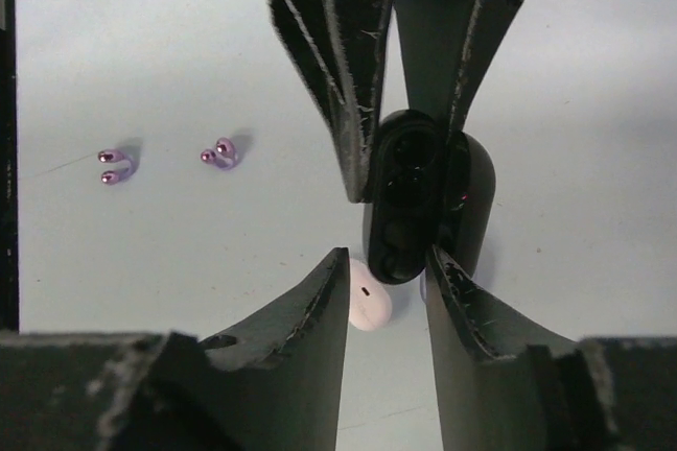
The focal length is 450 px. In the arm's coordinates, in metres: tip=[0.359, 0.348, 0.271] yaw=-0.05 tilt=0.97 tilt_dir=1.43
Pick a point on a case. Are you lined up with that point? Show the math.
Case: at (417, 196)
Going straight down, the gripper lands at: (383, 254)
Gap right in the image ≈ 0.011 m
Gap up in the image ≈ 0.021 m
Image right, in the arm's axes = (cos(yaw), sin(yaw)) = (cos(-0.05), sin(-0.05)) = (0.999, -0.050)
Image up, in the arm's axes = (-sin(yaw), cos(yaw)) = (0.050, 0.999)
Move = gap right × image right + gap up × image up = 0.011 × (0.999, -0.050) + 0.021 × (0.050, 0.999) = (0.012, 0.020) m
New position = tip + move = (0.359, 0.348) + (0.012, 0.020) = (0.371, 0.368) m
Length of the move = √(0.012² + 0.020²) = 0.023 m
Lined up (within 0.02 m)? 0.023 ≥ 0.02, so no
